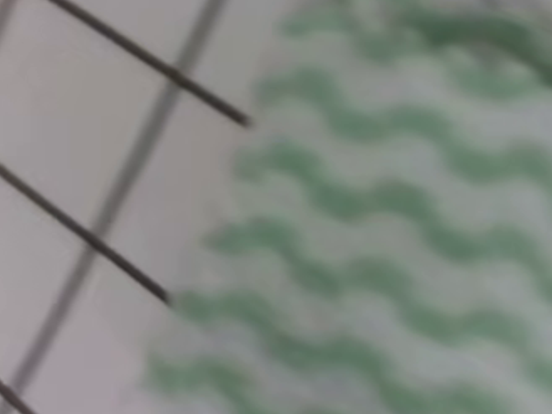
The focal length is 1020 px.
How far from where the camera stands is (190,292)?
20.6 centimetres

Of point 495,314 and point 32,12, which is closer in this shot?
point 495,314

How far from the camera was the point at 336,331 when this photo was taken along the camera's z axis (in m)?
0.19

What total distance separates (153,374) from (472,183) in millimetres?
75

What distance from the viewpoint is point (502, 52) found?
18.5 cm

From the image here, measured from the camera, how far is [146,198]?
0.704 feet

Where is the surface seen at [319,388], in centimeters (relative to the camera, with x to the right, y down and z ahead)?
(0.8, 3.4, 19.1)

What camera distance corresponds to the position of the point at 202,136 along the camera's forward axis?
210mm

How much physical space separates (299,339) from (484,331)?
35mm

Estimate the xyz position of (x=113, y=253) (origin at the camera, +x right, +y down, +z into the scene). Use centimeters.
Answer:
(-3.5, 1.0, 21.7)

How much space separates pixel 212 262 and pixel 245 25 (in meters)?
0.05

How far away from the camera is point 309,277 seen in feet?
0.64

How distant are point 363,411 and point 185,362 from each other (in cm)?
3.8

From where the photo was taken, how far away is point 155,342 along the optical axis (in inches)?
8.22

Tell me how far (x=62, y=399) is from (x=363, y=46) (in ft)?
0.32

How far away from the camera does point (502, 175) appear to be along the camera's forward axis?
0.594 ft

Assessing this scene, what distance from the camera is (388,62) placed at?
0.630 feet

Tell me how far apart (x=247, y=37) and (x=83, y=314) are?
0.225 feet

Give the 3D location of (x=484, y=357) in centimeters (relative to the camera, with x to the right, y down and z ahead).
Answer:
(3.6, 2.6, 17.9)

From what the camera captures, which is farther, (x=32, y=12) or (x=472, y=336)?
(x=32, y=12)
